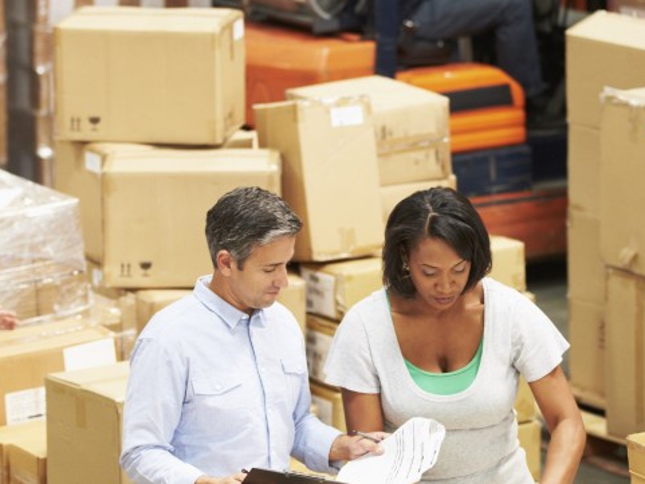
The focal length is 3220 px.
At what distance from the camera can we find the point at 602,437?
41.5 ft

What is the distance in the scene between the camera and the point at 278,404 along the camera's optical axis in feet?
24.0

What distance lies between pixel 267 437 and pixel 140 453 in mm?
372

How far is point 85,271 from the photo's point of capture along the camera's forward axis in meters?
10.9

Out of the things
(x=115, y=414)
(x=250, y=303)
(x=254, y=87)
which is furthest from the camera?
(x=254, y=87)

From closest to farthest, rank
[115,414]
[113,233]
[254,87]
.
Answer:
[115,414]
[113,233]
[254,87]

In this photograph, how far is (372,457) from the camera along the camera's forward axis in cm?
716

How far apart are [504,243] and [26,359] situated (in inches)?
82.4

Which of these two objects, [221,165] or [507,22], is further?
[507,22]

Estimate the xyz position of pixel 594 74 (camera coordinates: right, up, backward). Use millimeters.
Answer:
(1102, 679, -13020)

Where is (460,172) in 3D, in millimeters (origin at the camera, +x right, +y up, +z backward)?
(640, 323, -14923)

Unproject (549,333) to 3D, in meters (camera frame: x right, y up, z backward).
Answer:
(0.53, -0.21, -7.55)

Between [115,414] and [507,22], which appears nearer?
[115,414]

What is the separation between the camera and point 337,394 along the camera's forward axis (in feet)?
35.9

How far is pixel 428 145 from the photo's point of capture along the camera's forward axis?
39.1 feet

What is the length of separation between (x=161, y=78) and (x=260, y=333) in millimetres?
4755

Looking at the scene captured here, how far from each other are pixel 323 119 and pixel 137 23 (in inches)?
49.2

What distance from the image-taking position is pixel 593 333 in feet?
43.0

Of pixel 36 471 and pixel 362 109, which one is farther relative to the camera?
pixel 362 109

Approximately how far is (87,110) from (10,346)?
224 centimetres

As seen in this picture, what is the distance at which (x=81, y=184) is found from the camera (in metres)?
12.3

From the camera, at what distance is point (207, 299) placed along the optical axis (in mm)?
7151

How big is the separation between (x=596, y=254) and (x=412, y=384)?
569 cm
